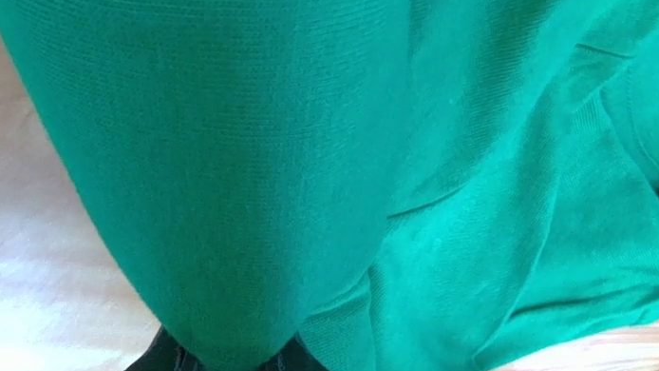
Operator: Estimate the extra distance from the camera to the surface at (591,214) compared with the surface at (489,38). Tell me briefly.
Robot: 6.2 centimeters.
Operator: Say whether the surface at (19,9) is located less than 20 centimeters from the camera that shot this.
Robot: Yes
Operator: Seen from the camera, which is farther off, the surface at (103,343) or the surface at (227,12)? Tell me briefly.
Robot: Farther: the surface at (103,343)
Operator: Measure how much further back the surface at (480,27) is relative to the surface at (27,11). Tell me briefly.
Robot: Something like 6.7 centimeters.
